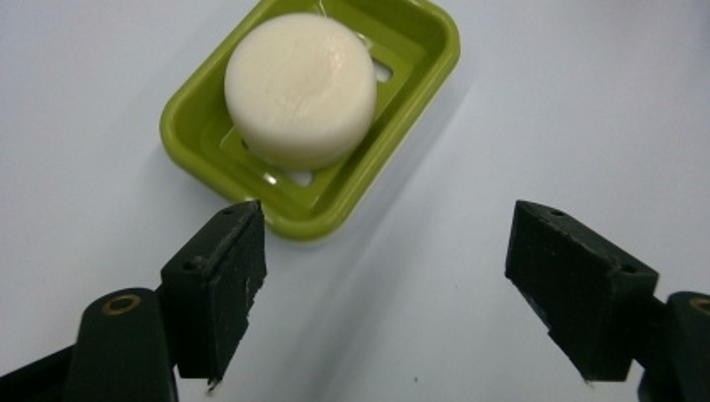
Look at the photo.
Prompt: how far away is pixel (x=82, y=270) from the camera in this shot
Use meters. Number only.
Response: 0.17

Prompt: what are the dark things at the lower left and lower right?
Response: Black gripper fingers

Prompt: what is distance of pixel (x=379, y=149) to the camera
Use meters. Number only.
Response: 0.15

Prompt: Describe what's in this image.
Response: A round, cream-white bar of soap sits in a green soap dish on a white surface, with two black gripper fingers in the foreground.

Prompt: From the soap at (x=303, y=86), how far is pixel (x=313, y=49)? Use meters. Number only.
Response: 0.02

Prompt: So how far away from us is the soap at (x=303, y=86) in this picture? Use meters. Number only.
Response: 0.15

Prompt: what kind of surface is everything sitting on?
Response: A plain white surface

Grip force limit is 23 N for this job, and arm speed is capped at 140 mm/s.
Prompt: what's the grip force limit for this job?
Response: The grip force limit is 23 N.

